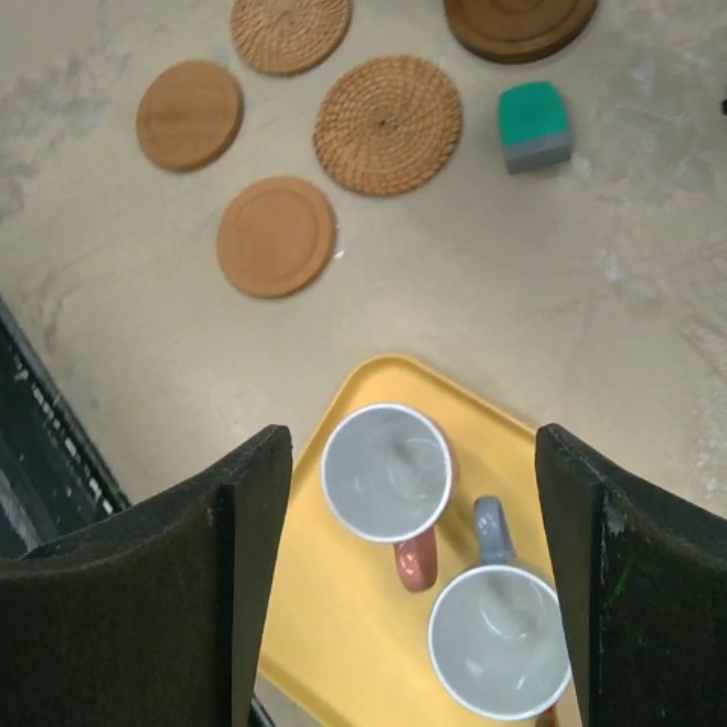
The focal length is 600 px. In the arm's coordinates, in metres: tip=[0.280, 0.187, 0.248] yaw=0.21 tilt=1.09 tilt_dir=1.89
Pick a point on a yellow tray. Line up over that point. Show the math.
Yellow tray: pixel (344, 636)
Where the gripper would land: (494, 464)
Offset right in the picture ≈ -0.098 m
Offset up in the picture ≈ -0.108 m
Picture right, in the arm's axes = (cos(yaw), sin(yaw)) = (cos(0.21), sin(0.21)) = (0.978, 0.208)
Picture up, in the arm's axes = (-sin(yaw), cos(yaw)) = (-0.208, 0.978)
Move = offset right × picture right + offset up × picture up = -0.098 × (0.978, 0.208) + (-0.108) × (-0.208, 0.978) = (-0.073, -0.126) m
Goal = tip + move = (0.280, 0.187) + (-0.073, -0.126) = (0.207, 0.061) m
Distance to move = √((-0.073)² + (-0.126)²) = 0.146 m
Lined up already (within 0.02 m)? 0.146 ≥ 0.02, so no
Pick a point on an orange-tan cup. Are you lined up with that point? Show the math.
Orange-tan cup: pixel (385, 465)
Where the gripper would land: (494, 464)
Offset right in the picture ≈ -0.066 m
Offset up in the picture ≈ 0.000 m
Picture right, in the arm's axes = (cos(yaw), sin(yaw)) = (cos(0.21), sin(0.21)) = (0.978, 0.208)
Picture up, in the arm's axes = (-sin(yaw), cos(yaw)) = (-0.208, 0.978)
Move = offset right × picture right + offset up × picture up = -0.066 × (0.978, 0.208) + 0.000 × (-0.208, 0.978) = (-0.065, -0.014) m
Goal = tip + move = (0.280, 0.187) + (-0.065, -0.014) = (0.215, 0.173) m
Distance to move = √((-0.065)² + (-0.014)²) = 0.066 m
Lined up (within 0.02 m)? 0.066 ≥ 0.02, so no
